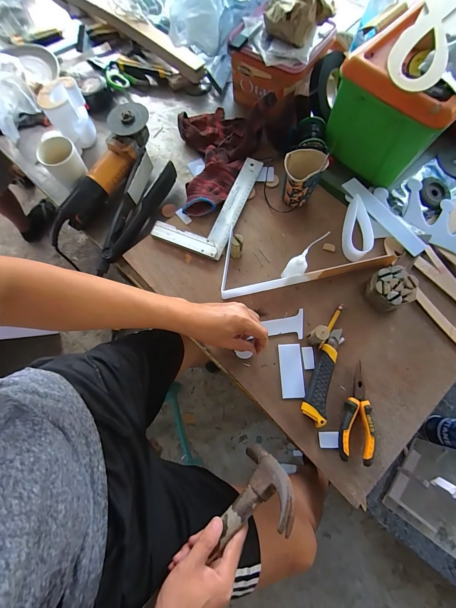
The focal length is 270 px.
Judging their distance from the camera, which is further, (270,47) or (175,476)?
(270,47)

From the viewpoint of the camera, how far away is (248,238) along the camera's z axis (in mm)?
554

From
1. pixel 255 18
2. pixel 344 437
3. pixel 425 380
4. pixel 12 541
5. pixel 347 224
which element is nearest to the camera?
pixel 12 541

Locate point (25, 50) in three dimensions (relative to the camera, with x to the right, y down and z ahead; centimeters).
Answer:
(-50.9, -63.9, 67.6)

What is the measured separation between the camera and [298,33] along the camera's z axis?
550 millimetres

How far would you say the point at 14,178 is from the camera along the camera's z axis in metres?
1.07

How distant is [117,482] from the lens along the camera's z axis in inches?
15.17

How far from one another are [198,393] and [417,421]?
0.88 m

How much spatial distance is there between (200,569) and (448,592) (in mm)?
1236

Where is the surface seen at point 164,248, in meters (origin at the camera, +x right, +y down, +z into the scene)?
(-0.129, -0.112, 0.545)

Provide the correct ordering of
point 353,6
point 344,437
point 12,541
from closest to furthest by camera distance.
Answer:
point 12,541 → point 344,437 → point 353,6

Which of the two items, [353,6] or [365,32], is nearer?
[365,32]

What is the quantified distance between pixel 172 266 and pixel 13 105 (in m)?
0.55

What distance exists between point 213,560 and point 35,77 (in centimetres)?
106.1

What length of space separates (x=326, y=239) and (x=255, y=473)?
44.7 cm

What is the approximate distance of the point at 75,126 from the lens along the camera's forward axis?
558 mm

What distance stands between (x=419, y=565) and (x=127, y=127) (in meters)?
1.67

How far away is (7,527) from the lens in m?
0.24

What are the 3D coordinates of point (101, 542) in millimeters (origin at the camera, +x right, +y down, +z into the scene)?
(-167, 314, 354)

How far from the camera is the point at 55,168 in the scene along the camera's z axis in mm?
538

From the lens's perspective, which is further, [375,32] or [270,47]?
[270,47]

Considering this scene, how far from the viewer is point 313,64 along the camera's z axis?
586 mm

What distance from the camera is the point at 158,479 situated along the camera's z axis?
463 mm
